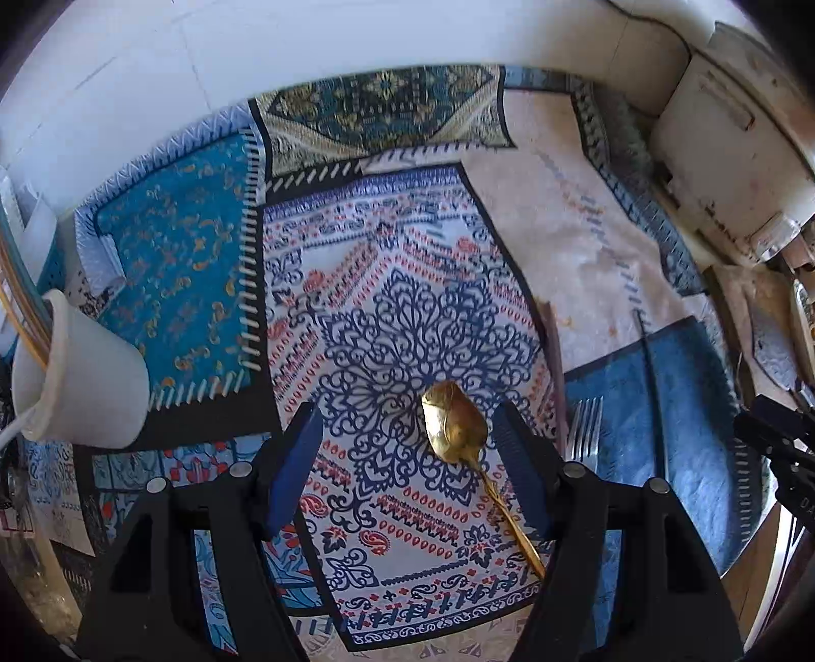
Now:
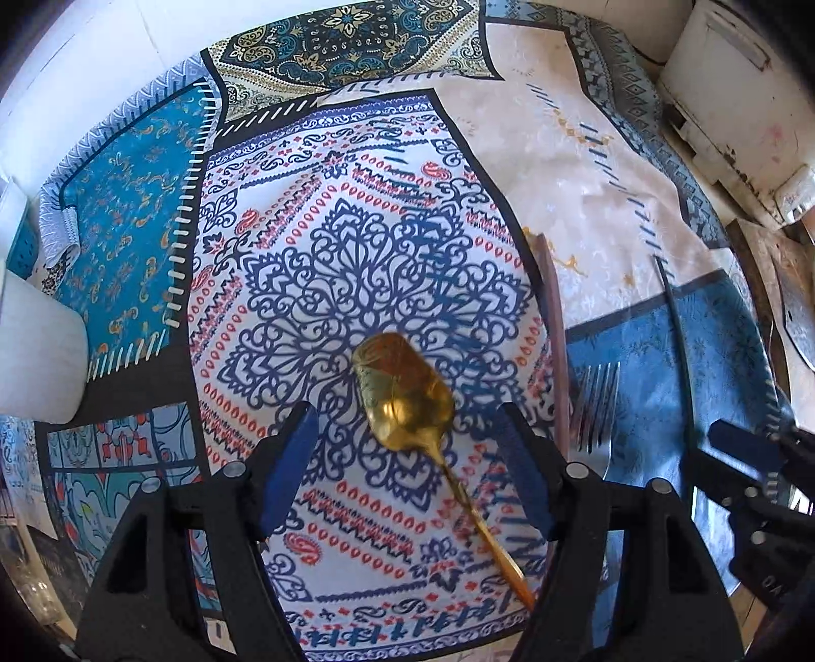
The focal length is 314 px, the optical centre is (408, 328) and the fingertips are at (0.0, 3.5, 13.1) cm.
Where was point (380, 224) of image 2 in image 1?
[428, 293]
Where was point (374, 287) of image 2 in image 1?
[427, 344]
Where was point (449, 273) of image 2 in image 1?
[482, 334]
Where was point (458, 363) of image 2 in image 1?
[489, 399]
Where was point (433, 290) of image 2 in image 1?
[470, 346]
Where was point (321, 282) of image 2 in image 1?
[386, 339]
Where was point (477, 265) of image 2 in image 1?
[502, 328]
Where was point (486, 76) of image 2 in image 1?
[502, 144]
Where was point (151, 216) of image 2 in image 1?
[210, 261]
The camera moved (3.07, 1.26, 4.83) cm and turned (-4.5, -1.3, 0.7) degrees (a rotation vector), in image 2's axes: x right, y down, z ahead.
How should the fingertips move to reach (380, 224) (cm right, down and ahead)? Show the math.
Same point in image 1: (428, 293)
Lens distortion: small
Corrected for the turn = (428, 293) rotated by (4.5, 1.3, -0.7) degrees = (435, 267)
Disparity in x = 435 - 380 = 55 px
Pixels from centre = 435 - 408 = 27 px
Depth = (focal length * move right - pixels from centre * move ahead) / disparity = (314 * 3.07 - 27 * 4.83) / 55 = (963.98 - 130.41) / 55 = 833.57 / 55 = 15.2 cm
Right of the camera ≈ -1.4 cm
Down from the camera ≈ -5.3 cm
From the fingertips = (right, down, depth) - fingertips = (-1.4, -5.3, 15.2) - (0.0, 3.5, 13.1) = (-1.4, -8.8, 2.1) cm
Would closing now pinch that exact spot? no
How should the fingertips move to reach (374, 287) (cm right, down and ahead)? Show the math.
Same point in image 1: (427, 344)
Lens distortion: small
Corrected for the turn = (427, 344) rotated by (4.5, 1.3, -0.7) degrees = (434, 319)
Disparity in x = 434 - 374 = 60 px
Pixels from centre = 434 - 408 = 26 px
Depth = (focal length * move right - pixels from centre * move ahead) / disparity = (314 * 3.07 - 26 * 4.83) / 60 = (963.98 - 125.58) / 60 = 838.4 / 60 = 14.0 cm
Right of the camera = (x - centre x) * depth / focal length = (374 - 408) * 14.0 / 314 = -1.5 cm
Down from the camera = (y - centre y) * depth / focal length = (287 - 328) * 14.0 / 314 = -1.8 cm
From the fingertips = (right, down, depth) - fingertips = (-1.5, -1.8, 14.0) - (0.0, 3.5, 13.1) = (-1.5, -5.3, 0.9) cm
Would closing now pinch that exact spot? no
